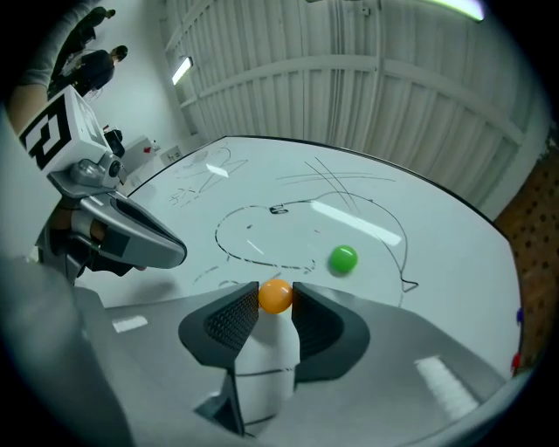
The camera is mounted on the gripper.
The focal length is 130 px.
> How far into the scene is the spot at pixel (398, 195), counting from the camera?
0.189 m
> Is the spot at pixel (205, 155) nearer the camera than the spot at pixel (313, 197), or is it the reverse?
the spot at pixel (313, 197)
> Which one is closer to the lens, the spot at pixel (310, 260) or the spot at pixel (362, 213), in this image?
the spot at pixel (310, 260)
